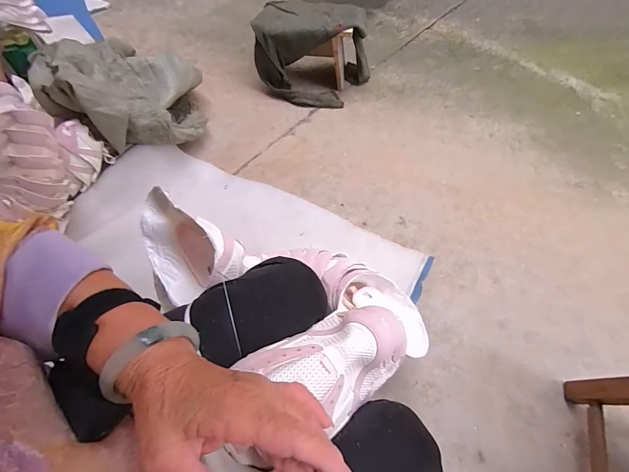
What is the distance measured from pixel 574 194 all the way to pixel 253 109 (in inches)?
44.78

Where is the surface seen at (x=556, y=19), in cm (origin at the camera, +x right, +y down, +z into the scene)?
(113.6, -101.4, 144.6)

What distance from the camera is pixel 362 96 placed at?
4.133 ft

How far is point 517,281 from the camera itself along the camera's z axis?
2.757 feet

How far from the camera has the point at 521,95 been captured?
4.128ft

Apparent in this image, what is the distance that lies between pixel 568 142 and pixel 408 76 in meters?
0.637

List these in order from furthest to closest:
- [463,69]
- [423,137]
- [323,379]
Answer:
[463,69]
[423,137]
[323,379]

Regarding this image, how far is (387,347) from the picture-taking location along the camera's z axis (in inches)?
13.44

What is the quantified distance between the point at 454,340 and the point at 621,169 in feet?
2.845

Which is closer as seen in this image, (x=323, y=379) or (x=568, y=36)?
(x=323, y=379)

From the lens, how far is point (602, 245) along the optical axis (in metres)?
0.873

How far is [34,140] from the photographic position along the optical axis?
758 millimetres

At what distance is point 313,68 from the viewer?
131.8cm

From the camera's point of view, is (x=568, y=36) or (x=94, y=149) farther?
(x=568, y=36)

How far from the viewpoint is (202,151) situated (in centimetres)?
109.1

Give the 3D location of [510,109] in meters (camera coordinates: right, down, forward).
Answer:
(0.763, -0.494, 1.202)

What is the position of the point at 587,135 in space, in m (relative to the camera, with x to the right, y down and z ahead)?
(0.973, -0.359, 1.097)

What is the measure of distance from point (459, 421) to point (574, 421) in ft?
0.845

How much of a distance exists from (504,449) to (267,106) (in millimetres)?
1258

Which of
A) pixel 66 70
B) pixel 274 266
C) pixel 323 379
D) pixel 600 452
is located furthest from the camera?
pixel 66 70

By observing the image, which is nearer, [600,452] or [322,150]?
[600,452]

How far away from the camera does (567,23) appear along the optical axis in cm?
144.2

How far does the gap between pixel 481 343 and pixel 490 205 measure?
42.7 centimetres
